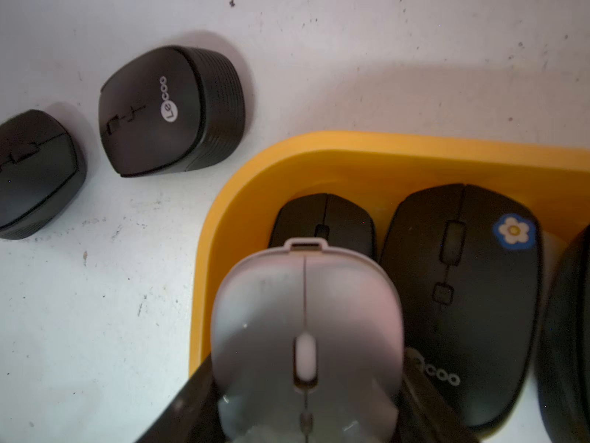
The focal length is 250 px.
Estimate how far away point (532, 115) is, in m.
0.124
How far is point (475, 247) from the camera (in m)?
0.094
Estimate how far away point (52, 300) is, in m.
0.198
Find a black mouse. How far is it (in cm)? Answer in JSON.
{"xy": [28, 165], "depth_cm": 16.0}
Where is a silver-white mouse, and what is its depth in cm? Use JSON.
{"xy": [308, 368], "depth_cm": 7.5}
